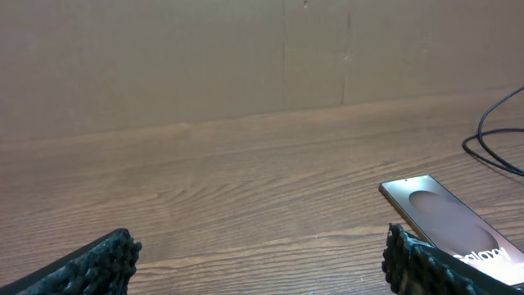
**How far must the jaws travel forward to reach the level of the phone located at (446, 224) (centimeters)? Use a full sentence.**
The approach-axis offset between the TCP and the phone located at (446, 224) is 17 cm.

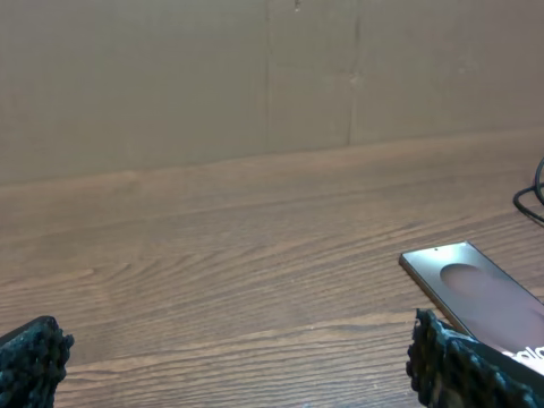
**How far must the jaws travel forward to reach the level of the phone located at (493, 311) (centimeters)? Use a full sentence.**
The approach-axis offset between the TCP and the phone located at (493, 311) is 17 cm.

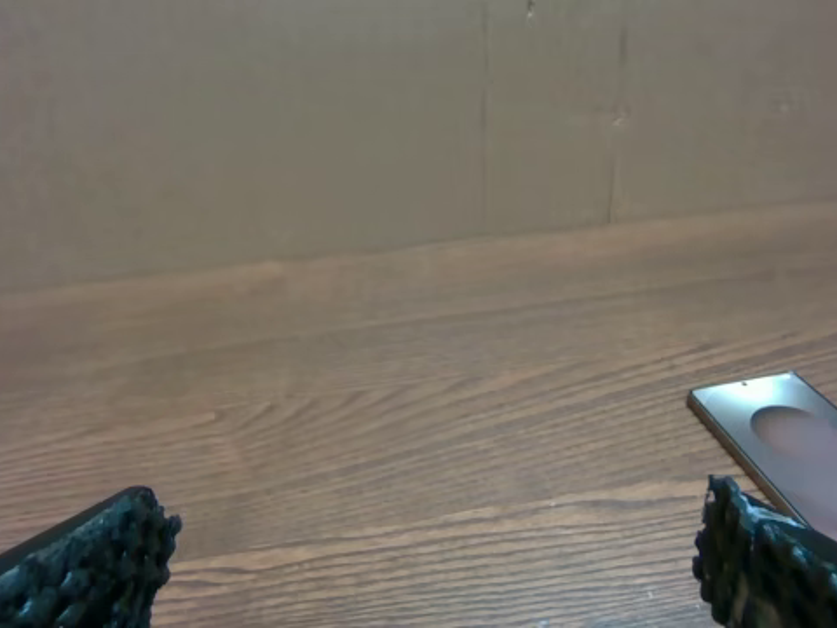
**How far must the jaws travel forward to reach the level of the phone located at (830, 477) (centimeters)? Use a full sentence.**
The approach-axis offset between the TCP and the phone located at (830, 477) is 17 cm.

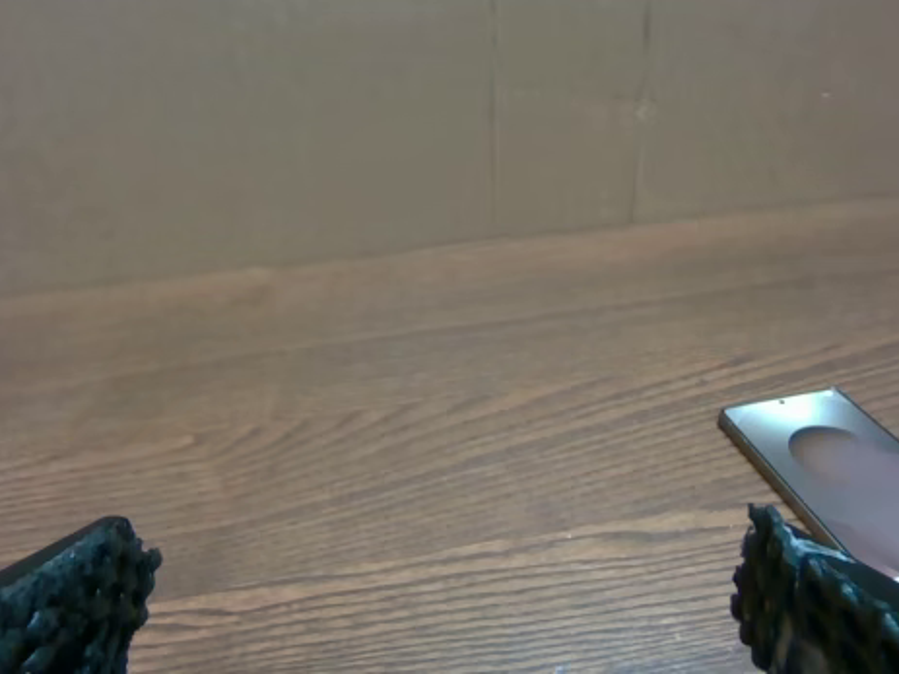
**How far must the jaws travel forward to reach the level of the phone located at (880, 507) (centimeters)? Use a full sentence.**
The approach-axis offset between the TCP and the phone located at (880, 507) is 17 cm.

